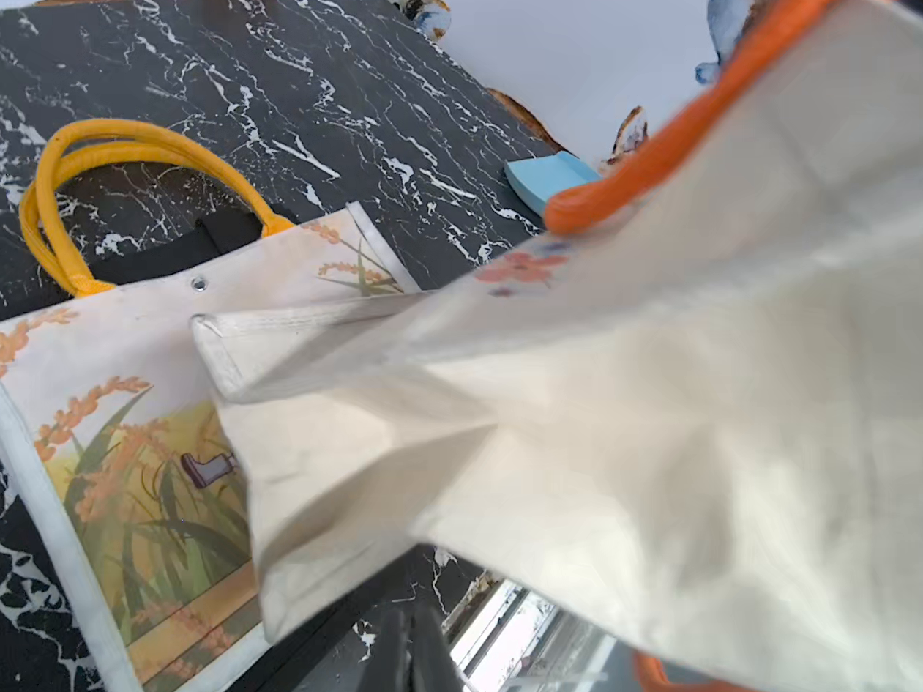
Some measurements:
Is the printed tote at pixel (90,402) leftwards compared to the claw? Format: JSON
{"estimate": true}
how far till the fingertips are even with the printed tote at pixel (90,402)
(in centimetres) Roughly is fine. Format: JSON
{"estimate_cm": 21}
